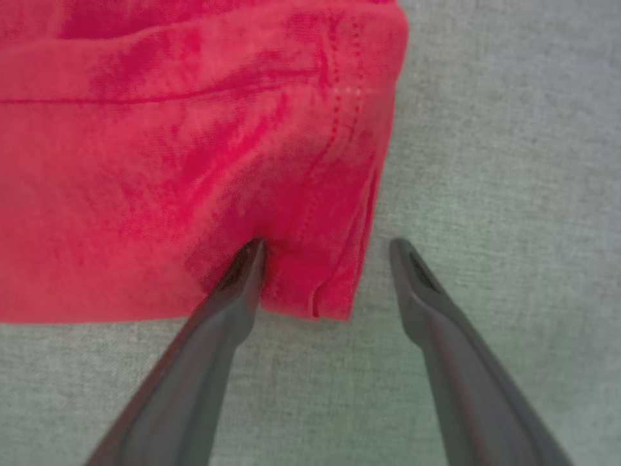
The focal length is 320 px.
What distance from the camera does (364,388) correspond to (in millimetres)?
107

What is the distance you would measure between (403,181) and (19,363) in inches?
5.16

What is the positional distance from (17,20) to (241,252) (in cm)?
8.3

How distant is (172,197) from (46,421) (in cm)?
8.7

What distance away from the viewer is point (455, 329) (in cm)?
7.4

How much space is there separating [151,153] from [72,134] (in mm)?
21

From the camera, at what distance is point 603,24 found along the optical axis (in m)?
0.10

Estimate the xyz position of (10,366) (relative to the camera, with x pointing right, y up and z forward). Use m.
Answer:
(-0.093, -0.041, 0.098)

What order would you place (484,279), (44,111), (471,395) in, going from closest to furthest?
(471,395), (44,111), (484,279)

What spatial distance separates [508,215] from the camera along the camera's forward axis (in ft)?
0.33

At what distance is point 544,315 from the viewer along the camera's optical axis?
0.352 feet

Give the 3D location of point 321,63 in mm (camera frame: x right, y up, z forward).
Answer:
(3, 45, 83)

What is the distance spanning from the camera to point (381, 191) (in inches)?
3.78

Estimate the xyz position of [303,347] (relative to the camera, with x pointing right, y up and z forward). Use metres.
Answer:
(-0.002, -0.037, 0.103)

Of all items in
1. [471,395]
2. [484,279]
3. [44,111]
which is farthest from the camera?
[484,279]

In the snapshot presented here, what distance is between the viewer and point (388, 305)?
10.2cm

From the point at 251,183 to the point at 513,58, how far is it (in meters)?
0.09

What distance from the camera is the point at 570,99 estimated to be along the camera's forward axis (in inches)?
3.83

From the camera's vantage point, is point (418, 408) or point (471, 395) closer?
point (471, 395)

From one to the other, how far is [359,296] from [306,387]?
0.117ft

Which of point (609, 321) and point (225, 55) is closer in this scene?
point (225, 55)

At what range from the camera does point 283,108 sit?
8.4 centimetres
